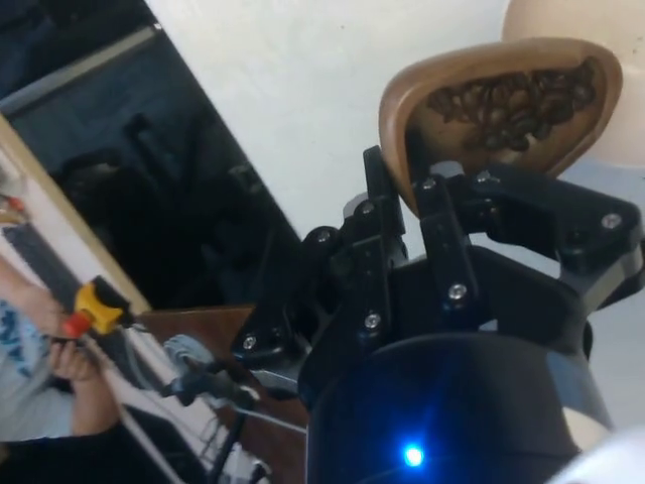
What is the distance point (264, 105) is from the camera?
503 millimetres

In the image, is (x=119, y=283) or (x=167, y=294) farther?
(x=167, y=294)

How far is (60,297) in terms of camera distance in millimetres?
1252

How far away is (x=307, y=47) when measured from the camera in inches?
17.32

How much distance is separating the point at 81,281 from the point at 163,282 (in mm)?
161

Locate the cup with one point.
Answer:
(484, 91)

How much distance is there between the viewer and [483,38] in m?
0.361

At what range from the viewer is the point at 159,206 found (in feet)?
4.343

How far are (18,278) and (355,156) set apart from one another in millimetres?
1086

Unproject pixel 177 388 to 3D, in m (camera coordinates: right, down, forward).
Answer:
(-0.243, 0.225, 1.017)

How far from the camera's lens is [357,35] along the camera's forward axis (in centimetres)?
41.0

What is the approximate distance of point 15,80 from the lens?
4.429 feet

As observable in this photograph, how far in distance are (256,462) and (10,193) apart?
64.3 cm

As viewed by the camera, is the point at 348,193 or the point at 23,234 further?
the point at 23,234

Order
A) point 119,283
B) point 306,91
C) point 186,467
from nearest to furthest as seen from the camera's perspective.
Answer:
point 306,91, point 119,283, point 186,467

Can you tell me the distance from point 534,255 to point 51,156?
127.7cm

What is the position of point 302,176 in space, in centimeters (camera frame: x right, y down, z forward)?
(-1.9, -6.6, 52.9)

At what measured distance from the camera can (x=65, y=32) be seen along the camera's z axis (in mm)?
1177
